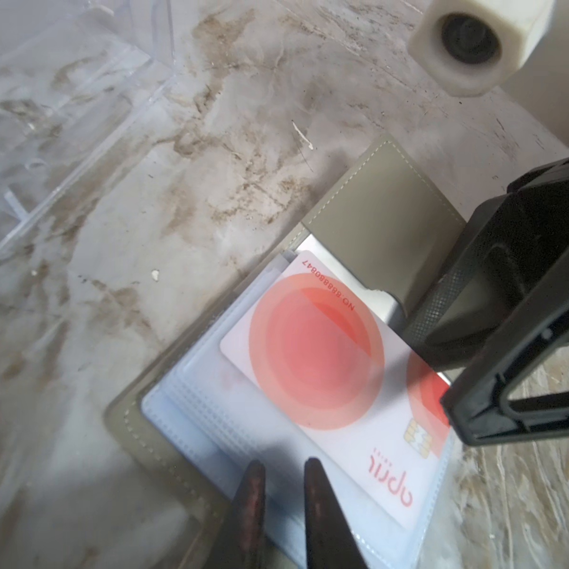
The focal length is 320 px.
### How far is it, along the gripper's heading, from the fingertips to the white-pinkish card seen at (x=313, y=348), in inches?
1.3 inches in the pointing direction.

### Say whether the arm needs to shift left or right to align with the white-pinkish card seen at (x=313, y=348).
Hmm, right.

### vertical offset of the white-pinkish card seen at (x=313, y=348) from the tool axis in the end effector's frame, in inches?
Go 0.8 inches up.

